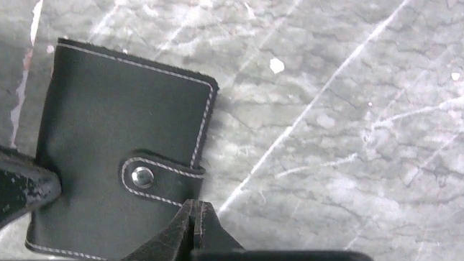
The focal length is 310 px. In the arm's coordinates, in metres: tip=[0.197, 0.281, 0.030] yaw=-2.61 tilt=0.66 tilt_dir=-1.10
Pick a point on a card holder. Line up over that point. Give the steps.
Card holder: at (128, 109)
Where the gripper would land: (199, 195)
Gap right in the image ≈ -0.033 m
Gap up in the image ≈ 0.047 m
Image right, in the arm's axes = (cos(yaw), sin(yaw)) = (cos(-2.61), sin(-2.61)) = (-0.862, -0.507)
Image up, in the arm's axes = (-sin(yaw), cos(yaw)) = (0.507, -0.862)
Move = gap right × image right + gap up × image up = -0.033 × (-0.862, -0.507) + 0.047 × (0.507, -0.862) = (0.052, -0.024) m
Target = tip + move = (0.197, 0.281) + (0.052, -0.024) = (0.249, 0.257) m
Distance to move = √(0.052² + (-0.024)²) = 0.057 m
Already lined up (within 0.02 m)? 0.057 ≥ 0.02, so no
